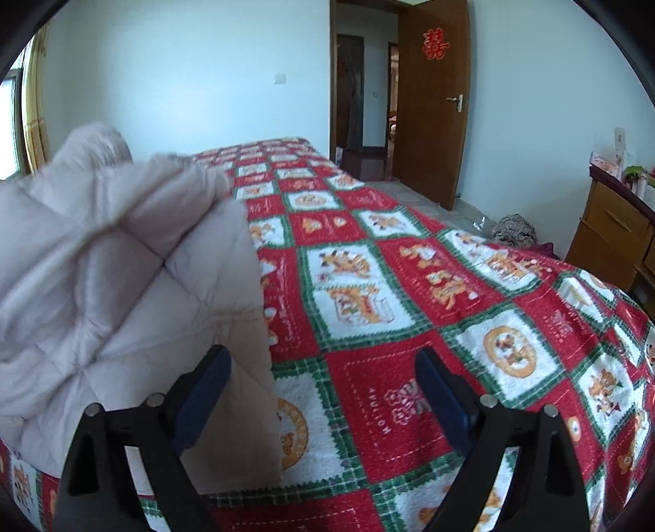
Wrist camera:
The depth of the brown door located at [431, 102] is 1.72 m.
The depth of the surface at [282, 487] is 0.10 m.
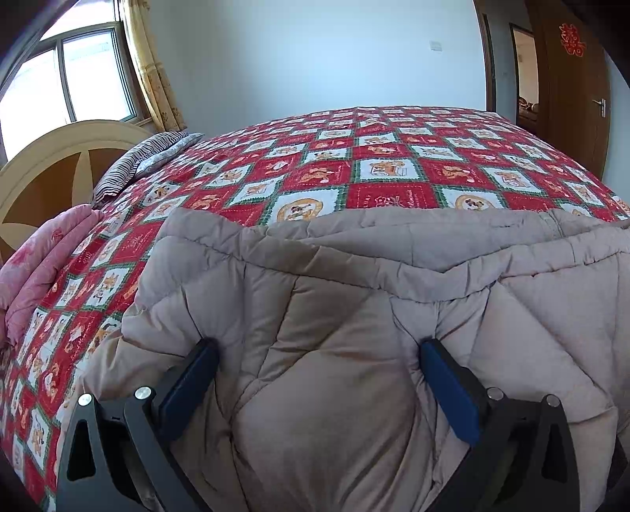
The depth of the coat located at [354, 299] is 0.10 m.
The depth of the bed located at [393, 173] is 0.28 m.
